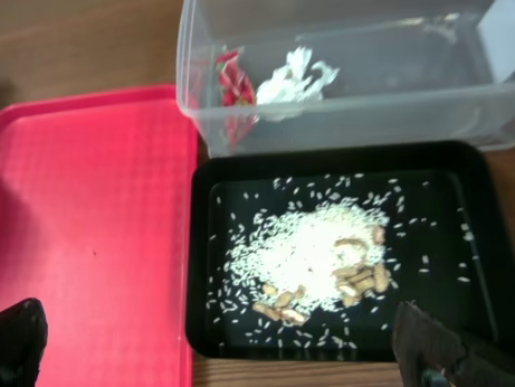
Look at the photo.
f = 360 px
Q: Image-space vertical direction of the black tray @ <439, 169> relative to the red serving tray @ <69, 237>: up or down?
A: Up.
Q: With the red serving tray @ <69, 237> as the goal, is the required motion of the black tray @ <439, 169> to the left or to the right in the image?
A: Left.
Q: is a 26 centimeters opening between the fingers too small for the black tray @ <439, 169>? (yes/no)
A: No.
